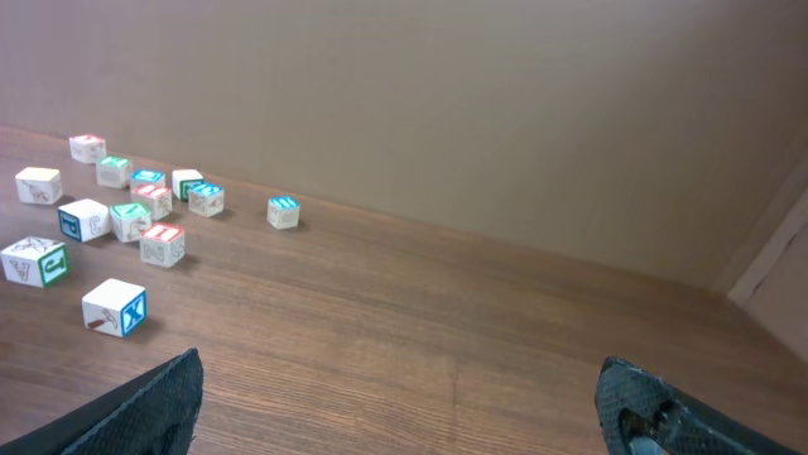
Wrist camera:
**Fingertips to the pale cube at <114, 303>, what's the distance? A rough figure will do.**
About 30 cm

